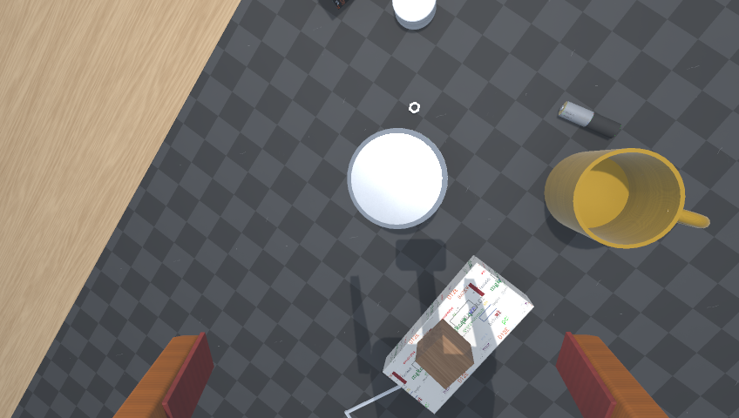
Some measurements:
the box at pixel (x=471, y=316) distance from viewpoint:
13.8 in
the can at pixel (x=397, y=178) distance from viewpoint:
10.6 in
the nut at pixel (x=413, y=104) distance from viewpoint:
14.2 in
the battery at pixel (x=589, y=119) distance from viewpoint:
12.9 in
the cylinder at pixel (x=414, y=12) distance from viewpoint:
13.2 in
